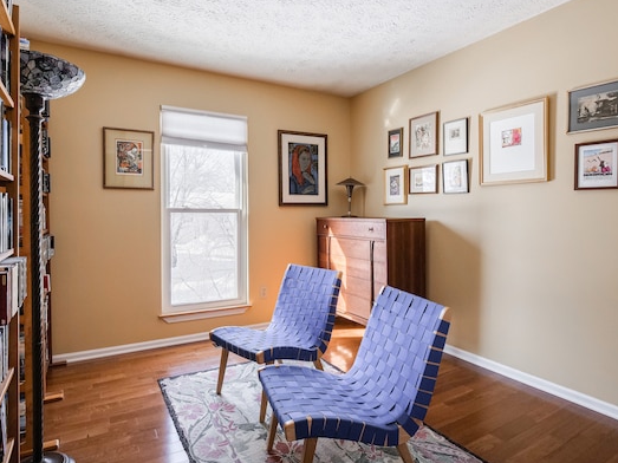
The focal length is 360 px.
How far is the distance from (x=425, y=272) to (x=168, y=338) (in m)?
2.41

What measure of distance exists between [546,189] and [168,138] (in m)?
2.99

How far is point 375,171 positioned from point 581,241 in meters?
2.00

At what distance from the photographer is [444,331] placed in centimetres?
152

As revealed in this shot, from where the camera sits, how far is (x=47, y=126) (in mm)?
2749

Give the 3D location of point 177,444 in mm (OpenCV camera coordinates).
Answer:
(-675, 1091, 1879)

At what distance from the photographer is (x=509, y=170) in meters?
2.70

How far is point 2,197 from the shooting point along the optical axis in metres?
1.25

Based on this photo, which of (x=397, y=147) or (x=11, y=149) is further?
(x=397, y=147)

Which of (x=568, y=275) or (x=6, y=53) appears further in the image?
(x=568, y=275)

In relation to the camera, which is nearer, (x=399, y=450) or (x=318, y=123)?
(x=399, y=450)

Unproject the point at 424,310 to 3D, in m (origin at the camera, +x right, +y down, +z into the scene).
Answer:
(0.51, 0.35, 1.66)

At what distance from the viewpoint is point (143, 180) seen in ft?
10.3

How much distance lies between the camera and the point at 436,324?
1532 millimetres

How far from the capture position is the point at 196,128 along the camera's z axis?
3.35m

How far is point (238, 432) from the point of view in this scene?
6.49 feet

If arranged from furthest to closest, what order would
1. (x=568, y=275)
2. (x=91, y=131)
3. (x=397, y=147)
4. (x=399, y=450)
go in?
(x=397, y=147) → (x=91, y=131) → (x=568, y=275) → (x=399, y=450)

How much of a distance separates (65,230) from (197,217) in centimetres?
107

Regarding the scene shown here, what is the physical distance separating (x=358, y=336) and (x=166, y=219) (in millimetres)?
2130

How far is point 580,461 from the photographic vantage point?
6.01ft

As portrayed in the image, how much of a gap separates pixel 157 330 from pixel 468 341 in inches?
105

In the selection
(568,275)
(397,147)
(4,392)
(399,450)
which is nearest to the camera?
(4,392)

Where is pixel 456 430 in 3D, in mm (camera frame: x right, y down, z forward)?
(803, 1084, 2062)
